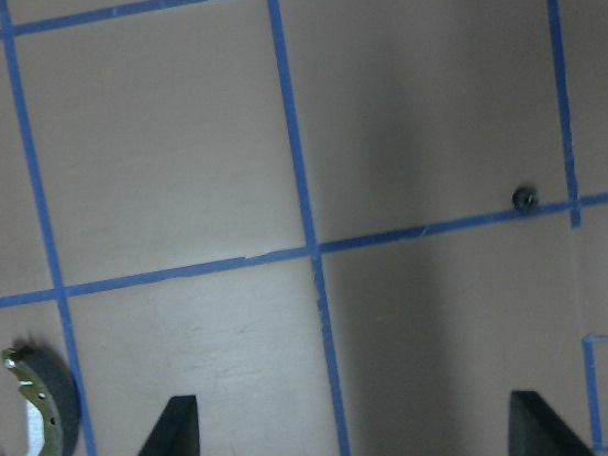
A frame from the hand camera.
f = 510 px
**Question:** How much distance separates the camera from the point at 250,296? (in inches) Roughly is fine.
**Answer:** 19

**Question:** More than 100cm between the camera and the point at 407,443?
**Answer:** no

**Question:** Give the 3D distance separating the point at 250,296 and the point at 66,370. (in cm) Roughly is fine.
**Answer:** 19

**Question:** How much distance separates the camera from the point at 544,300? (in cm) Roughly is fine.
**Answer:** 48

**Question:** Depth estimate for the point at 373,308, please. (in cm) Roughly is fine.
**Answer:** 48

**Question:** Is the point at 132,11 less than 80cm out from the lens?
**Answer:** yes

